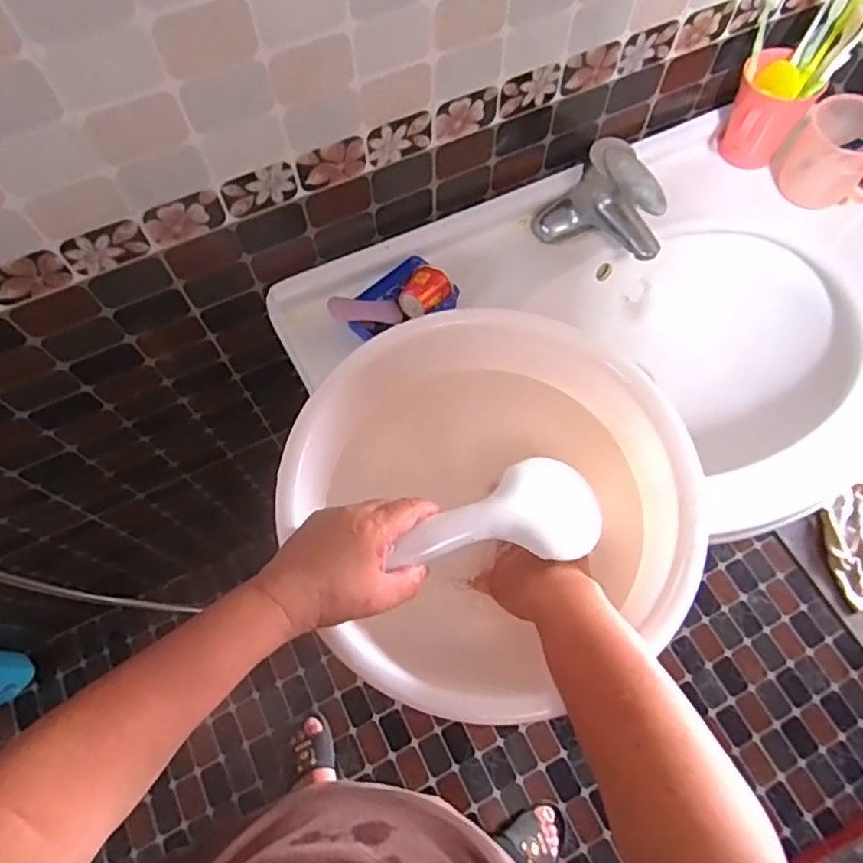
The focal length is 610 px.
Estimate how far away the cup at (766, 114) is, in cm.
74.4
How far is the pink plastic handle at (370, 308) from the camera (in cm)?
67.0
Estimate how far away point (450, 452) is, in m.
0.461
